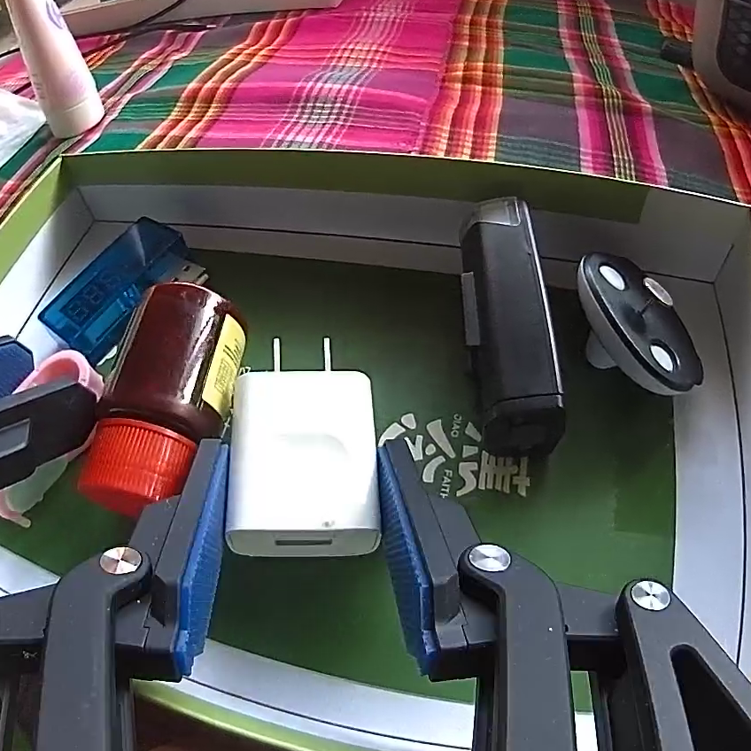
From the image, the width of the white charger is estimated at three centimetres.
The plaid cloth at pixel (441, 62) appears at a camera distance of twenty-six centimetres.
